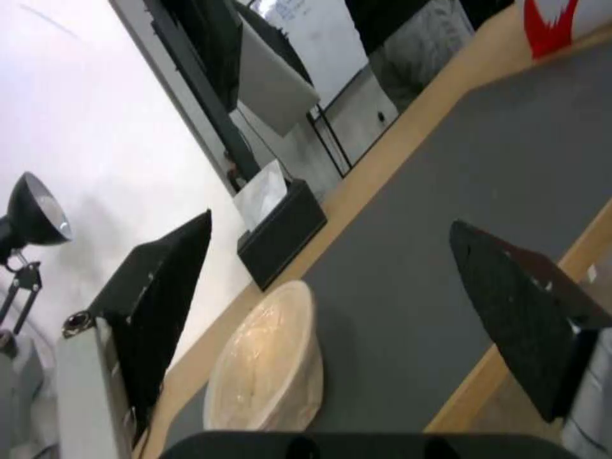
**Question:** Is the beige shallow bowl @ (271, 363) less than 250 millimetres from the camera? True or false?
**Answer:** False

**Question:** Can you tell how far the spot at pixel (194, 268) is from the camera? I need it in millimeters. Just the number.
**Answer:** 111

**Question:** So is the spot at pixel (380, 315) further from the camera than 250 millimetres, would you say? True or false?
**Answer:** True

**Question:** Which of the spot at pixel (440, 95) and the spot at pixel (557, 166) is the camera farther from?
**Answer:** spot at pixel (440, 95)

